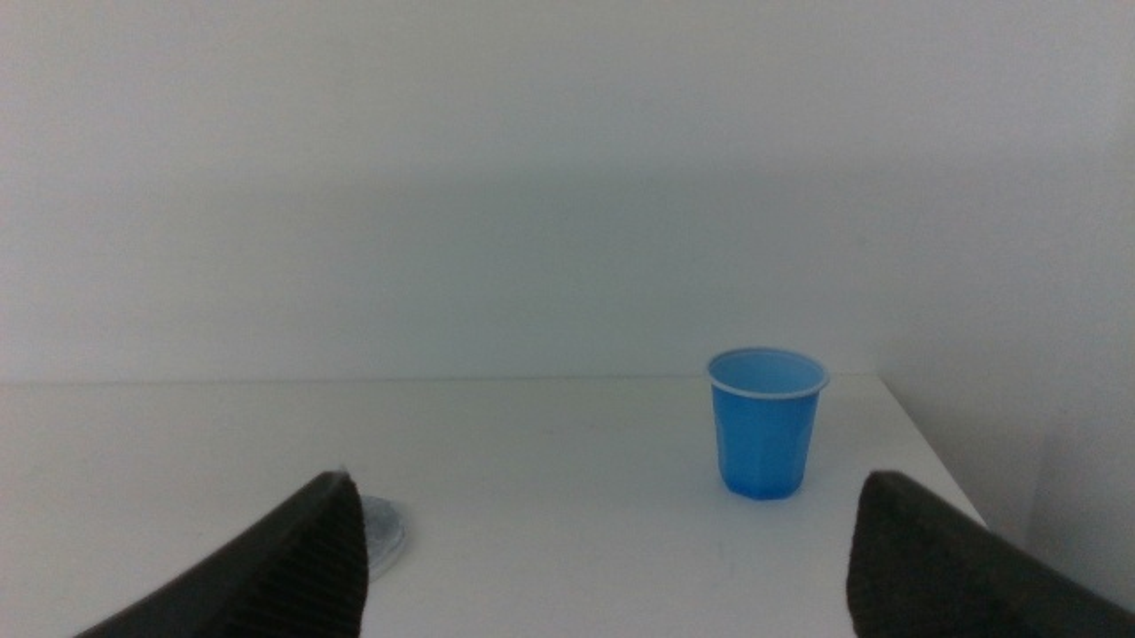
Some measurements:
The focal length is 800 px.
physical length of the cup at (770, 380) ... 0.09 m.
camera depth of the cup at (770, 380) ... 0.50 m.
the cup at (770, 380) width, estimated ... 0.06 m.
